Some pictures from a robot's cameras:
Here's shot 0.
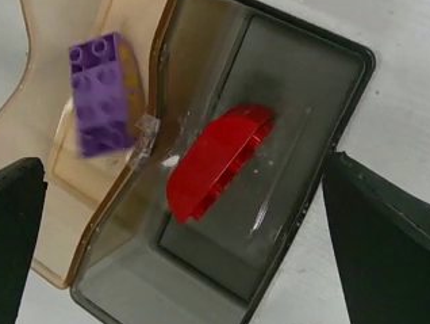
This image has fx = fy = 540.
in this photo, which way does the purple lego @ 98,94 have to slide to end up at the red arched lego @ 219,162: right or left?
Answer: Right.
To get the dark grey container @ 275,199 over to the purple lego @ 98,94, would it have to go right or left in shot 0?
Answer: Left.
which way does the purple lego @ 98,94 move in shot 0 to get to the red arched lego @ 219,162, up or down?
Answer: Down.
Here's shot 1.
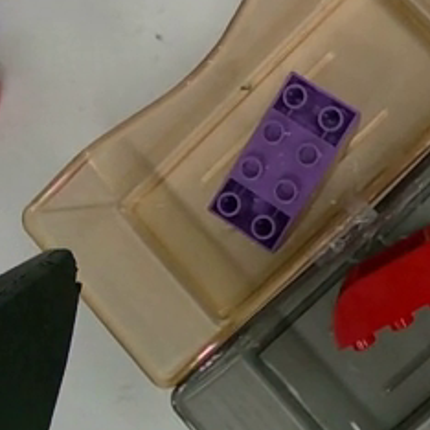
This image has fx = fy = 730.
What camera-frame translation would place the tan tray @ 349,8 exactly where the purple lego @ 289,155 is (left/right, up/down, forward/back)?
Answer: Left: 2.4cm / down: 5.9cm / back: 1.7cm.
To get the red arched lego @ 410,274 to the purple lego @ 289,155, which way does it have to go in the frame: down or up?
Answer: Up.
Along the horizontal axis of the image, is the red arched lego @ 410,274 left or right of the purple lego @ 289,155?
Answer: Right.
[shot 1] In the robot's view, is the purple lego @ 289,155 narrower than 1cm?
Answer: No.
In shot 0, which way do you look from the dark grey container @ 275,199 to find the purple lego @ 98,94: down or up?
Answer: Up.
